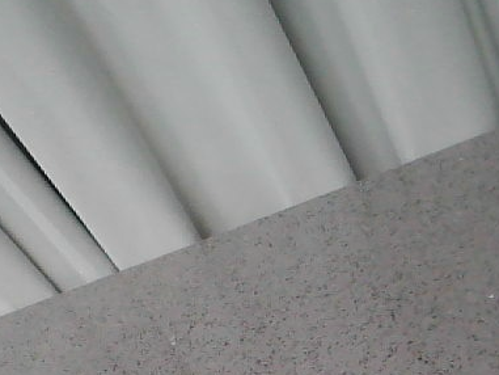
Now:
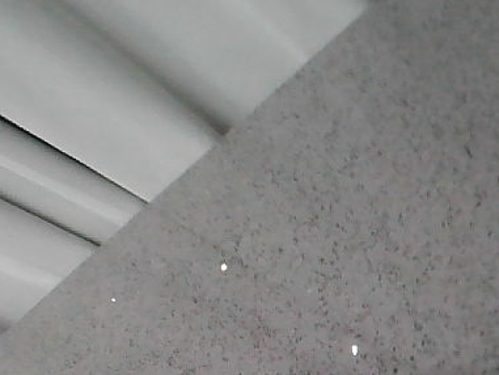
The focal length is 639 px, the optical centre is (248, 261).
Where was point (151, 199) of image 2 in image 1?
[123, 269]
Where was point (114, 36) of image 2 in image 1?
[148, 131]
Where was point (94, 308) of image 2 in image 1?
[39, 343]
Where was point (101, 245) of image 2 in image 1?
[63, 293]
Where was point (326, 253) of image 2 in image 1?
[264, 357]
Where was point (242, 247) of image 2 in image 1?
[194, 332]
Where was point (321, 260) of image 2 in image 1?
[258, 361]
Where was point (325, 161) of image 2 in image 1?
[283, 286]
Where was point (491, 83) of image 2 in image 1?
[423, 272]
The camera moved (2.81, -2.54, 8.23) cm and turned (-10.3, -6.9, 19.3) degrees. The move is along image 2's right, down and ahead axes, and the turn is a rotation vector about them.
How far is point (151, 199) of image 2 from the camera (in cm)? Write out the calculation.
Same point in image 1: (123, 269)
Lens distortion: small
With the camera's turn undone = (123, 269) rotated by (10.3, 6.9, -19.3) degrees = (190, 184)
Parallax in x = 190 - 151 = 39 px
Pixels from centre = 190 - 248 = -58 px
Depth = (focal length · move right - pixels from centre · move ahead) / parallax = (639 · 2.81 - (-58) · 8.23) / 39 = (1795.59 - (-477.34)) / 39 = 2272.93 / 39 = 58.3 cm
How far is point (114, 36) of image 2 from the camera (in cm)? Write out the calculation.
Same point in image 1: (148, 131)
Lens distortion: small
With the camera's turn undone = (148, 131) rotated by (10.3, 6.9, -19.3) degrees = (163, 40)
Parallax in x = 163 - 114 = 49 px
Pixels from centre = 163 - 248 = -85 px
Depth = (focal length · move right - pixels from centre · move ahead) / parallax = (639 · 2.81 - (-85) · 8.23) / 49 = (1795.59 - (-699.55)) / 49 = 2495.14 / 49 = 50.9 cm
